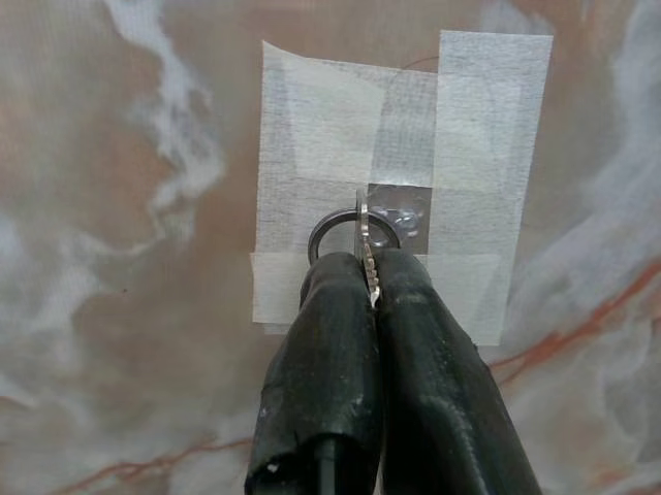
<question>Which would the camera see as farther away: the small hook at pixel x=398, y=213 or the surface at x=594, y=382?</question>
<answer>surface at x=594, y=382</answer>
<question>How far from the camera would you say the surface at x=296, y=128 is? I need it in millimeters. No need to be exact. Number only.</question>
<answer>120</answer>
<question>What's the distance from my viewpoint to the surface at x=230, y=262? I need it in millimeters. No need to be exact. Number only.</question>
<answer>137</answer>
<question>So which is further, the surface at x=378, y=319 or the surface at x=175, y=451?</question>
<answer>surface at x=175, y=451</answer>
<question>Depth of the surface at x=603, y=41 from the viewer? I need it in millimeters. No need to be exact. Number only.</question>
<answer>118</answer>
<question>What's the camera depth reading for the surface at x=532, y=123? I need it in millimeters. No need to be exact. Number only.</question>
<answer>126</answer>
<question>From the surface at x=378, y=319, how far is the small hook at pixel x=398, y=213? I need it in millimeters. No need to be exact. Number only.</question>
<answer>68</answer>
